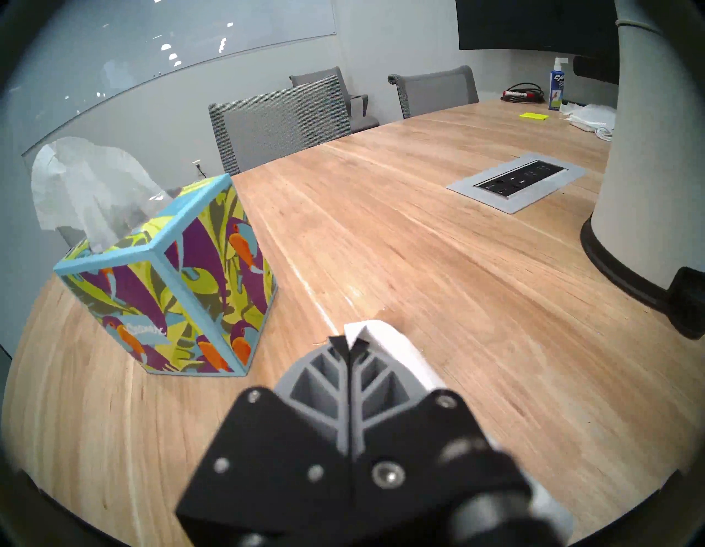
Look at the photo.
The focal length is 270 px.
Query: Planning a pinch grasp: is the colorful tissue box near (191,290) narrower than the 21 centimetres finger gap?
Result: yes
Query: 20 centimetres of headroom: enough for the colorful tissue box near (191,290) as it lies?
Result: yes
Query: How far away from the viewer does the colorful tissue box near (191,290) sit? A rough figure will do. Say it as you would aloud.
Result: sixteen centimetres
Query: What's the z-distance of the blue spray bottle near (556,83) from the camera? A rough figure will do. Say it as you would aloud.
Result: seventy-three centimetres
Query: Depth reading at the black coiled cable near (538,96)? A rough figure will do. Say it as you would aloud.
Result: ninety-two centimetres
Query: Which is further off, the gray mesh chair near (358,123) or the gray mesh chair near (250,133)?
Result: the gray mesh chair near (358,123)
